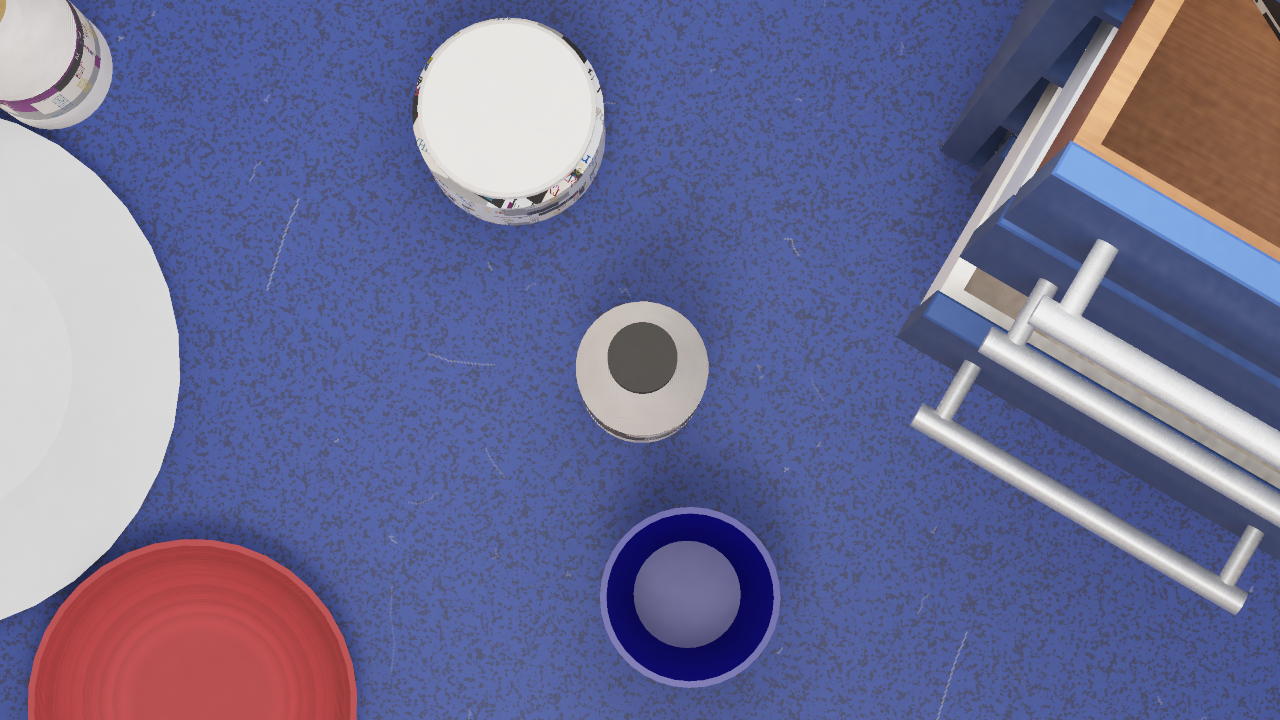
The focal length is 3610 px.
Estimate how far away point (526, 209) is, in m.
1.689
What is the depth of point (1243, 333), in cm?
119.7
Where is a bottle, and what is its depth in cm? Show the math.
Position in the image: (642, 371)
Edges: (642, 302), (642, 442)
Size in pixels = 442 - 302 = 140 px
Actual size ≈ 6.5 cm
Depth = focal length × actual size / size in pixels = 3610 × 6.5 / 140 = 167.6 cm
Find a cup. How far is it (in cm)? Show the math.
Position in the image: (690, 597)
Edges: (690, 507), (690, 687)
Size in pixels = 687 - 507 = 180 px
Actual size ≈ 8.3 cm
Depth = focal length × actual size / size in pixels = 3610 × 8.3 / 180 = 166.5 cm
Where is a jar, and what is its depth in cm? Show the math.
Position in the image: (510, 121)
Edges: (426, 163), (596, 78)
Size in pixels = √((596 - 426)² + (163 - 78)²) = 190 px
Actual size ≈ 8.9 cm
Depth = focal length × actual size / size in pixels = 3610 × 8.9 / 190 = 169.1 cm
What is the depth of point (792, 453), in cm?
176.6
